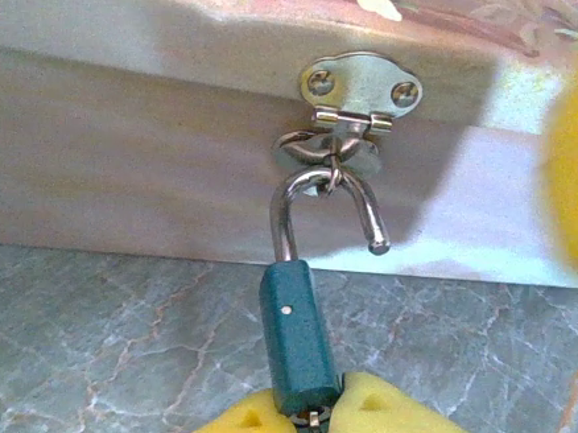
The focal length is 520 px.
Question: From the camera's viewpoint, is pixel <25, 429> closer in than pixel <298, 366>? Return a boolean.
Answer: False

Question: Depth to pixel <347, 396>, please. A rough figure will do.
Answer: About 0.08 m

Question: how far between pixel <297, 368> and pixel <7, 345>
A rough figure will do.
Answer: About 0.08 m

Question: is the camera less than 0.09 m away from pixel <532, 365>
Return a boolean.
Answer: False

